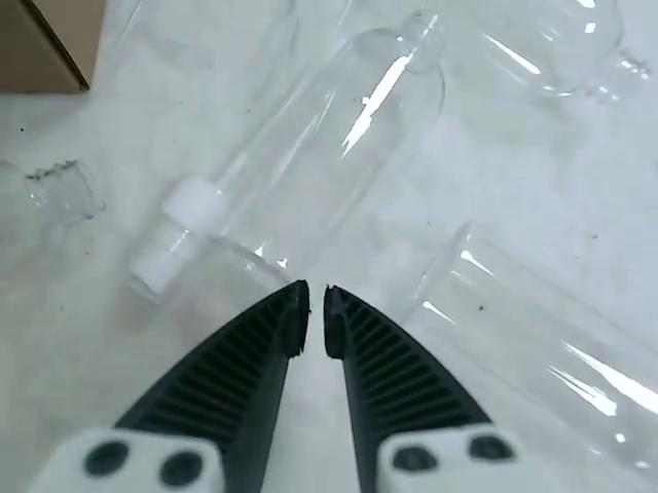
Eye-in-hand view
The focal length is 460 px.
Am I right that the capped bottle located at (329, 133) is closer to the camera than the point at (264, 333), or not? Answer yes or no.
no
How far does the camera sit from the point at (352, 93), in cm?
19.1 cm
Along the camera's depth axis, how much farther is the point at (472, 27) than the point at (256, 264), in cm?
3.7 cm
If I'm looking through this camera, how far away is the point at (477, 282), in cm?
17.2 cm
